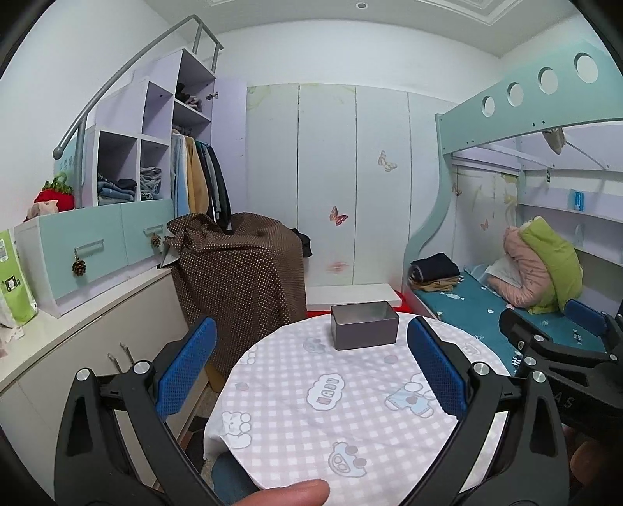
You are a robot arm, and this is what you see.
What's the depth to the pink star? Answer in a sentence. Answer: No pink star in view, so I can't say.
Give a pixel on a brown dotted cover, and its distance along the optical axis in inches. Answer: (238, 264), 35.1 in
What's nearer the camera in this picture, the spot at (225, 147) or the spot at (132, 132)? Answer in a sentence. Answer: That's the spot at (132, 132).
Give the pixel coordinates of the round desk. Answer: (351, 393)
Is the spot at (275, 114) or is the spot at (174, 417) the farther one from the camera? Tell me briefly. Answer: Looks like the spot at (275, 114).
Give a pixel on a white wardrobe, and its distance along the optical axis in inches. Answer: (327, 175), 60.7 in
